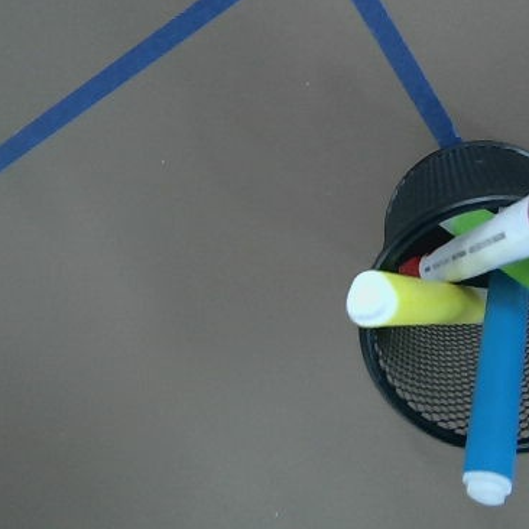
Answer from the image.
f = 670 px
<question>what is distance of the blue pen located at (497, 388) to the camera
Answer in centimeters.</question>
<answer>~21.7 centimeters</answer>
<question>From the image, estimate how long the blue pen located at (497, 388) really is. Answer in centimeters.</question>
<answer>~7.7 centimeters</answer>
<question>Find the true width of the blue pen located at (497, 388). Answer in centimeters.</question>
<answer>~1.4 centimeters</answer>
